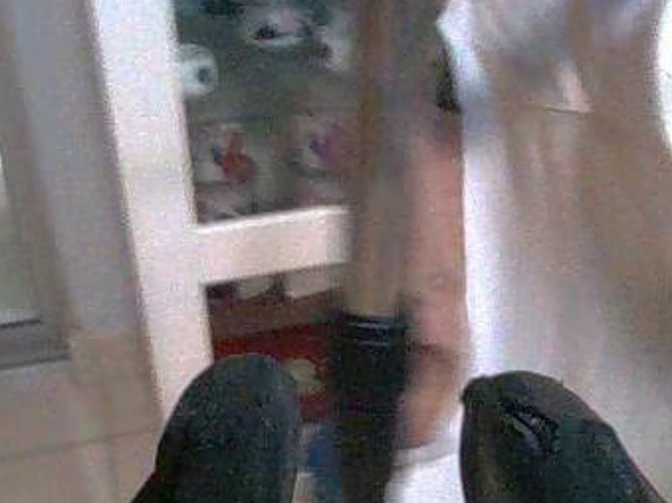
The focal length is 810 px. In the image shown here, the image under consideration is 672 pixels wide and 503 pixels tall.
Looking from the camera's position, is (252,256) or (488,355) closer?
(488,355)

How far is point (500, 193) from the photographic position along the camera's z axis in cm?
32.7

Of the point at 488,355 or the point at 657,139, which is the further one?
the point at 488,355

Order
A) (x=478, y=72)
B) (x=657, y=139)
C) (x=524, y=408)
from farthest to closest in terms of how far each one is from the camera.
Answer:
(x=478, y=72) → (x=657, y=139) → (x=524, y=408)

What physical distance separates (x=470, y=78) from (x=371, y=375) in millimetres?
149

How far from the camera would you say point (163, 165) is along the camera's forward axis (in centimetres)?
67.8

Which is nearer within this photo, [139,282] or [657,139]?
[657,139]

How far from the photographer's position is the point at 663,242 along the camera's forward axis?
0.209 meters

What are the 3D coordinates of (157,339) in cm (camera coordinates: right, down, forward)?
(-17.1, 8.5, 76.9)

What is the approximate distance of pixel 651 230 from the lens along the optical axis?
0.214 m

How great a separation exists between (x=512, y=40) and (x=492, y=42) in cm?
1.1

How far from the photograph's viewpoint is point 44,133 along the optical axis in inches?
39.95

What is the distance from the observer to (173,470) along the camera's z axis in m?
0.072

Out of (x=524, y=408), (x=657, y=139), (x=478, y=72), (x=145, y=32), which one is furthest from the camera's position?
(x=145, y=32)

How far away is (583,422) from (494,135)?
0.842ft

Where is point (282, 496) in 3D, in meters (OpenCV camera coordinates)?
(-0.005, 0.022, 0.071)

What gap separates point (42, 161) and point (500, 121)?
2.746ft

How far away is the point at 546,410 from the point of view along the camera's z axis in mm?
82

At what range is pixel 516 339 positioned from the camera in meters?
0.263

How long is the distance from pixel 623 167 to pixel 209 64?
538 millimetres

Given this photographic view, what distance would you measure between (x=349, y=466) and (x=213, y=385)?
17.3 cm

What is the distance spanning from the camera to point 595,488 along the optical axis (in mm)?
69

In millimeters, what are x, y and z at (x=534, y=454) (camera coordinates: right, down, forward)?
(19, 19, 76)
